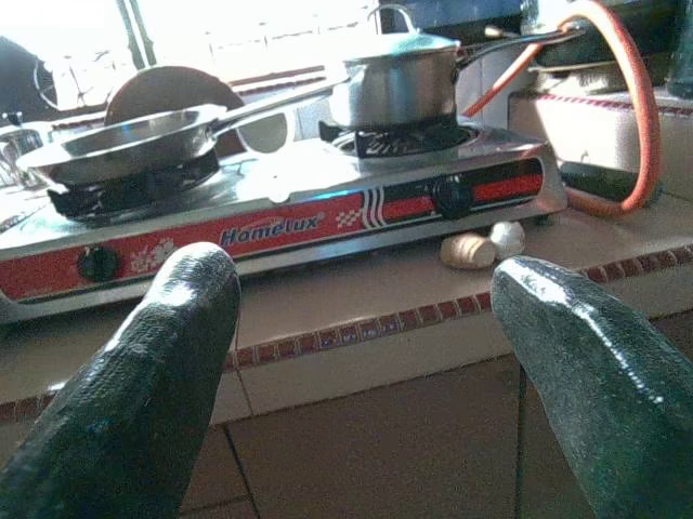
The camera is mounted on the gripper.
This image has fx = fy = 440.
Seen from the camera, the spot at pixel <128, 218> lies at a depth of 48 centimeters.
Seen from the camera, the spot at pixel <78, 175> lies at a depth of 50 centimeters.
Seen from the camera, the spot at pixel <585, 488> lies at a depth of 7 centimeters.
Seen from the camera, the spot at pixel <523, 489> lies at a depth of 63 centimeters.
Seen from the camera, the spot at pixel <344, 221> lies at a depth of 48 centimeters.
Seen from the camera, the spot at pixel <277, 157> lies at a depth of 66 centimeters.
